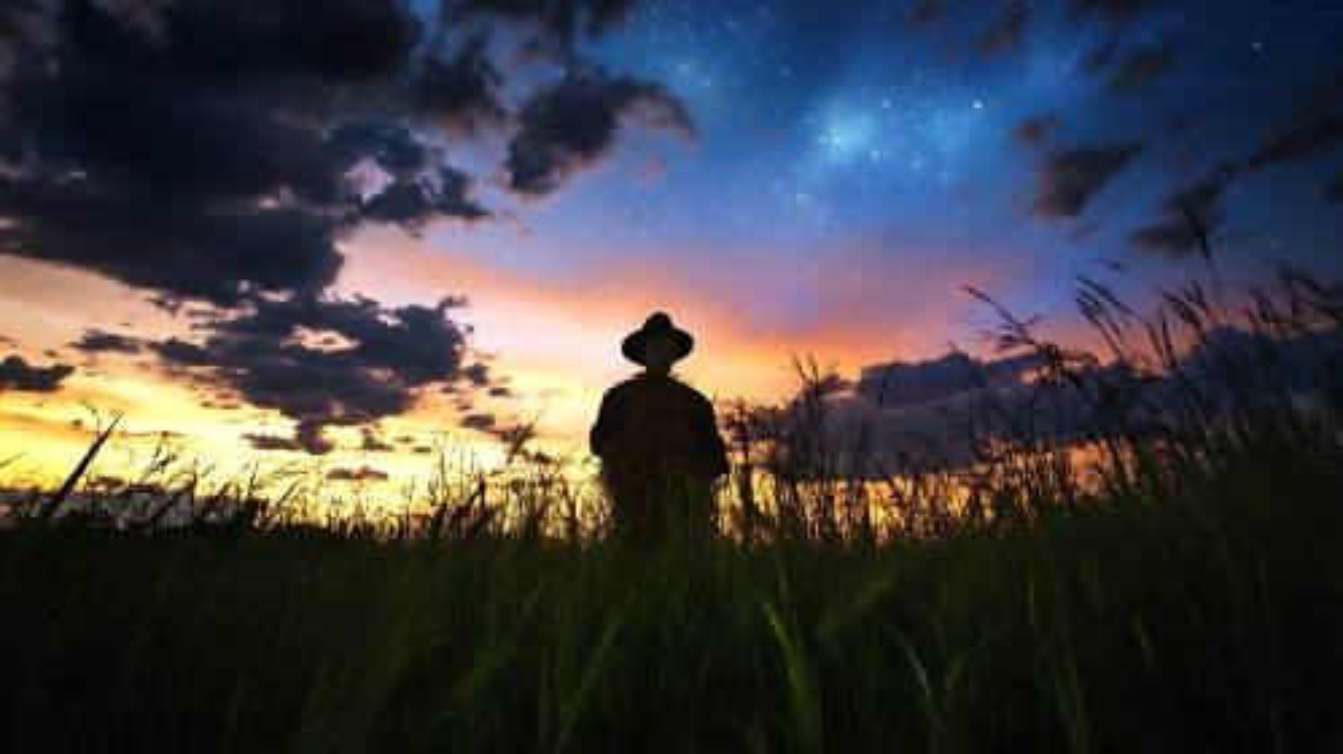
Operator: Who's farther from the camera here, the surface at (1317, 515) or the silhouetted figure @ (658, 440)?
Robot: Of the surface at (1317, 515) and the silhouetted figure @ (658, 440), the one with the larger depth is the silhouetted figure @ (658, 440).
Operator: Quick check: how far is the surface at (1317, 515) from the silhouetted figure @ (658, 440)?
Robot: The actual distance between the surface at (1317, 515) and the silhouetted figure @ (658, 440) is close to 295.2cm.
